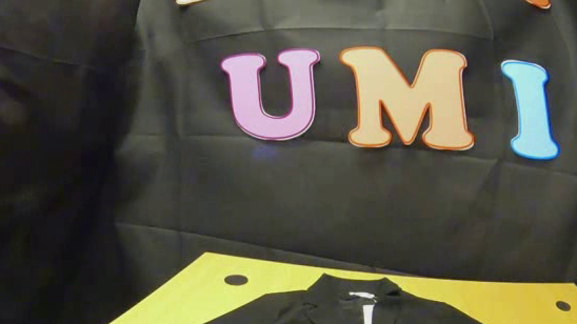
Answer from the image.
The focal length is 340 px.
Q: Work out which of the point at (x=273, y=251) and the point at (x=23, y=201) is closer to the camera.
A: point at (x=23, y=201)
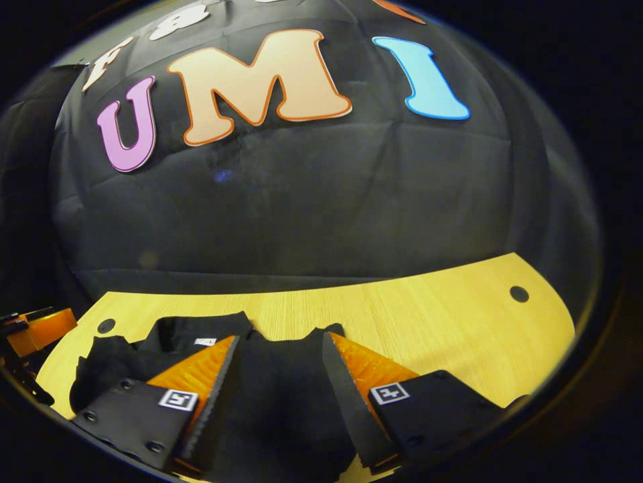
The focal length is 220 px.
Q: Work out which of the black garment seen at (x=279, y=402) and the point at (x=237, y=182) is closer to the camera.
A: black garment seen at (x=279, y=402)
